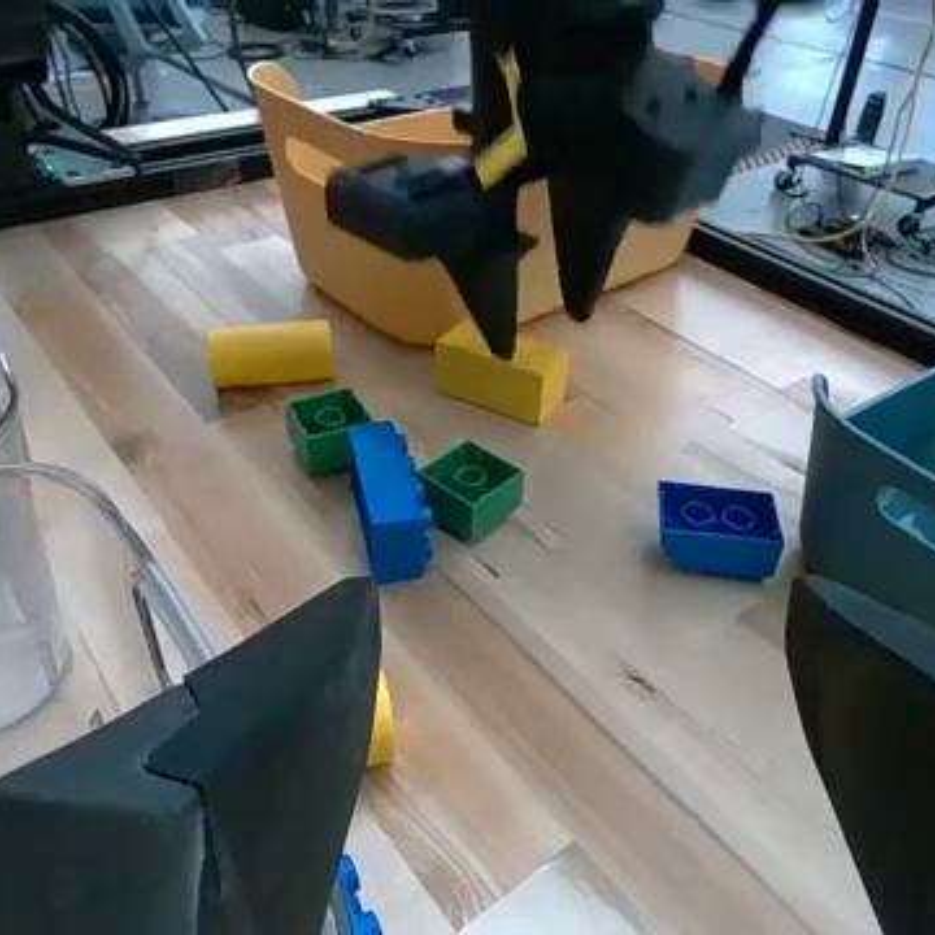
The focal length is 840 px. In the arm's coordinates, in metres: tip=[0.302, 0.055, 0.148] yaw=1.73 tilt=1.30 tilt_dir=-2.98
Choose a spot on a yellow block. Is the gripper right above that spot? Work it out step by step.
Yellow block: at (518, 388)
Going straight down, the gripper lands: below the picture
Gap right in the picture ≈ -0.002 m
Gap up in the picture ≈ 0.273 m
Picture right, in the arm's axes = (cos(yaw), sin(yaw)) = (cos(1.73), sin(1.73)) = (-0.159, 0.987)
Picture up, in the arm's axes = (-sin(yaw), cos(yaw)) = (-0.987, -0.159)
Move = gap right × picture right + gap up × picture up = -0.002 × (-0.159, 0.987) + 0.273 × (-0.987, -0.159) = (-0.269, -0.045) m
Goal = tip + move = (0.302, 0.055) + (-0.269, -0.045) = (0.033, 0.010) m
Length of the move = √((-0.269)² + (-0.045)²) = 0.273 m
Lined up (within 0.02 m)? 0.273 ≥ 0.02, so no
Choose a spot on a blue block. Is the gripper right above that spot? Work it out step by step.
Blue block: at (718, 520)
Going straight down, the gripper lands: below the picture
Gap right in the picture ≈ 0.078 m
Gap up in the picture ≈ 0.183 m
Picture right, in the arm's axes = (cos(yaw), sin(yaw)) = (cos(1.73), sin(1.73)) = (-0.159, 0.987)
Picture up, in the arm's axes = (-sin(yaw), cos(yaw)) = (-0.987, -0.159)
Move = gap right × picture right + gap up × picture up = 0.078 × (-0.159, 0.987) + 0.183 × (-0.987, -0.159) = (-0.193, 0.048) m
Goal = tip + move = (0.302, 0.055) + (-0.193, 0.048) = (0.109, 0.103) m
Length of the move = √((-0.193)² + 0.048²) = 0.199 m
Lined up (within 0.02 m)? 0.199 ≥ 0.02, so no
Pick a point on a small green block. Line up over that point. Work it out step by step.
Small green block: at (471, 481)
Going straight down, the gripper lands: below the picture
Gap right in the picture ≈ -0.022 m
Gap up in the picture ≈ 0.203 m
Picture right, in the arm's axes = (cos(yaw), sin(yaw)) = (cos(1.73), sin(1.73)) = (-0.159, 0.987)
Picture up, in the arm's axes = (-sin(yaw), cos(yaw)) = (-0.987, -0.159)
Move = gap right × picture right + gap up × picture up = -0.022 × (-0.159, 0.987) + 0.203 × (-0.987, -0.159) = (-0.197, -0.054) m
Goal = tip + move = (0.302, 0.055) + (-0.197, -0.054) = (0.105, 0.001) m
Length of the move = √((-0.197)² + (-0.054)²) = 0.204 m
Already lined up (within 0.02 m)? 0.204 ≥ 0.02, so no
